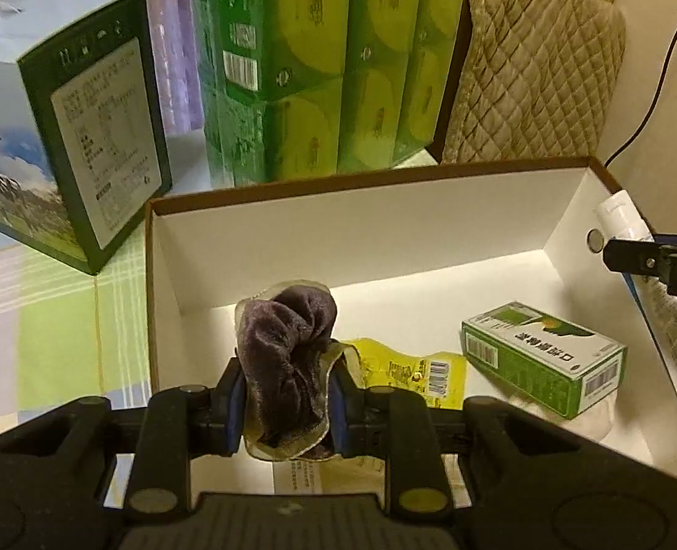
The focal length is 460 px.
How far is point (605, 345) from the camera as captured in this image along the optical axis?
257mm

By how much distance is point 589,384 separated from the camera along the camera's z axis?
0.782ft

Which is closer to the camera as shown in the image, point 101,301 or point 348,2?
point 348,2

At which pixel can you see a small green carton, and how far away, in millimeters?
[545, 361], 259 millimeters

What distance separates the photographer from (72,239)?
0.31m

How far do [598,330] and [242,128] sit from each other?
1.129ft

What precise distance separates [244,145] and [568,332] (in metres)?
0.27

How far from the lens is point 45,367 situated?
0.29 m

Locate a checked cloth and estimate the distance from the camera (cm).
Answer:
(12, 336), 30.1 cm

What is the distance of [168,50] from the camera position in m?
1.05

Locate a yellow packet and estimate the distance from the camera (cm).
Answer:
(416,370), 32.0 cm

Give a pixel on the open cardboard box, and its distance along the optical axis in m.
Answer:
(487, 213), 0.346 m

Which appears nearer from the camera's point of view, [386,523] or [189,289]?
[386,523]

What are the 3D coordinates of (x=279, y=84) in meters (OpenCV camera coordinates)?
(-0.039, -0.130, 0.295)

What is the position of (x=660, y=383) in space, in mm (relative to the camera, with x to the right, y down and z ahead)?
(257, 87, 293)

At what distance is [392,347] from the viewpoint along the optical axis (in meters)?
0.34

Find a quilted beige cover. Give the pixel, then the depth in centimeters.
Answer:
(536, 65), 54.3 centimeters

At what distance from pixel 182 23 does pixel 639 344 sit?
3.956ft

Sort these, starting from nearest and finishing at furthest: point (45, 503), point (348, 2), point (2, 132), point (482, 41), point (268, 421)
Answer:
point (45, 503)
point (268, 421)
point (2, 132)
point (348, 2)
point (482, 41)

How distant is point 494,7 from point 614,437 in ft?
1.51

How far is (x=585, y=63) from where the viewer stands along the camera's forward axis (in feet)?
1.95

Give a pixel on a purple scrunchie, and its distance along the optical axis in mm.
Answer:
(289, 354), 143 mm

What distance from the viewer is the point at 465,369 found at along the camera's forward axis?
32.1 centimetres
